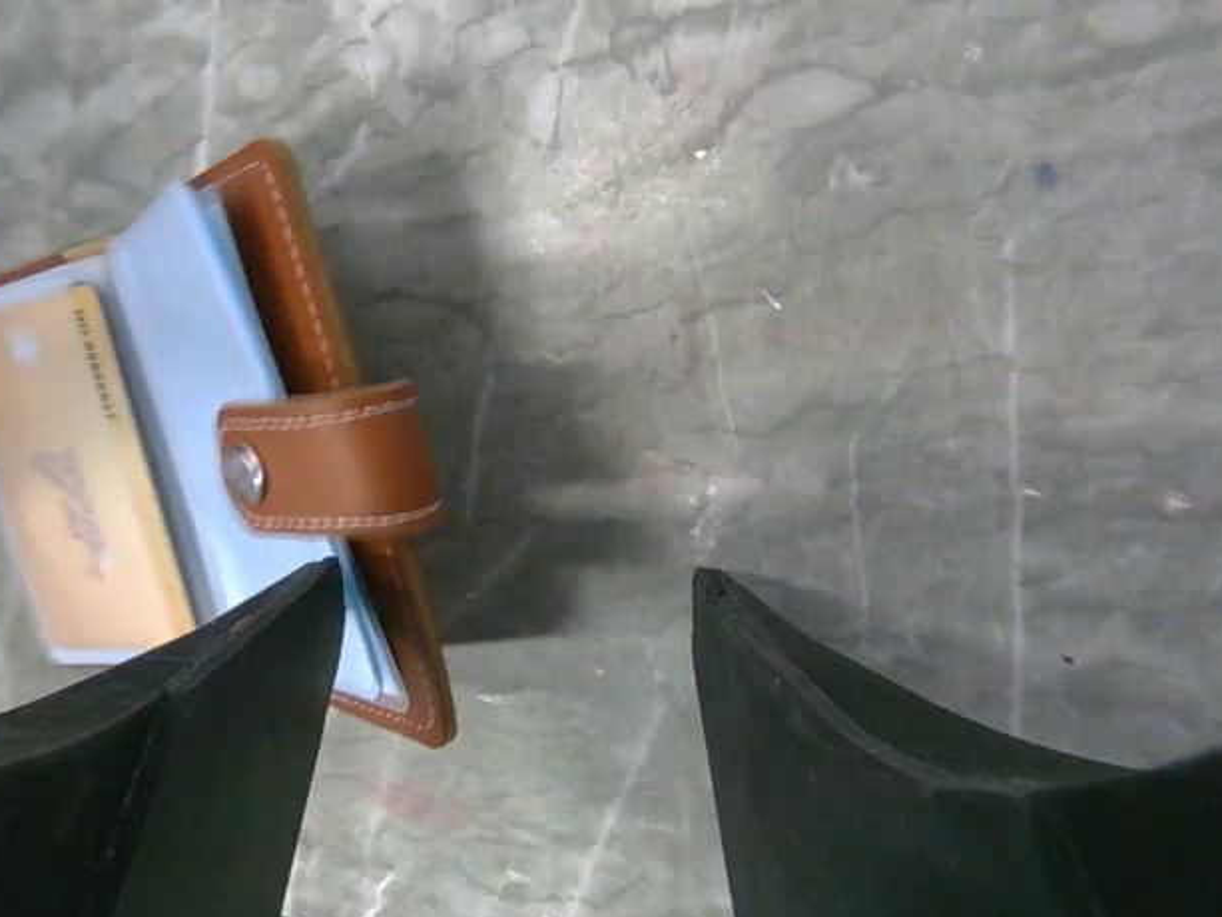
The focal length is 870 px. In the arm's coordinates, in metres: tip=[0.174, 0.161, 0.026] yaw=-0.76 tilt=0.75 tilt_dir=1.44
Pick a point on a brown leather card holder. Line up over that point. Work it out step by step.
Brown leather card holder: pixel (327, 469)
Where the gripper would land: (561, 549)
Gap right in the picture ≈ -0.019 m
Gap up in the picture ≈ 0.022 m
Picture right, in the arm's axes = (cos(yaw), sin(yaw)) = (cos(-0.76), sin(-0.76)) = (0.725, -0.689)
Picture up, in the arm's axes = (-sin(yaw), cos(yaw)) = (0.689, 0.725)
Move = gap right · picture right + gap up · picture up = -0.019 · (0.725, -0.689) + 0.022 · (0.689, 0.725) = (0.001, 0.029) m
New position = tip + move = (0.174, 0.161) + (0.001, 0.029) = (0.175, 0.190) m
Length of the move = √(0.001² + 0.029²) = 0.029 m
Lined up to begin with (within 0.02 m)? 0.029 ≥ 0.02, so no
